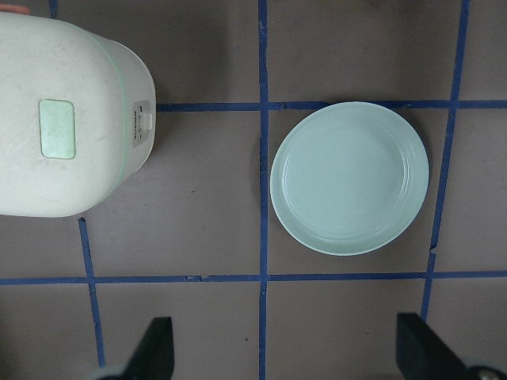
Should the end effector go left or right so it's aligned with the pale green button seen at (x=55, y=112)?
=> Left.
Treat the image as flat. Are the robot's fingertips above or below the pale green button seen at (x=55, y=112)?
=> Below.
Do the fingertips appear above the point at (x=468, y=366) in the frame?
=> Yes.
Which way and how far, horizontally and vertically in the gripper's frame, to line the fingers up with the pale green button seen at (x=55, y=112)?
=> Left by 164 mm, up by 106 mm.
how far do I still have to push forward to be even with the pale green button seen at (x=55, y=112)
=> 128 mm.
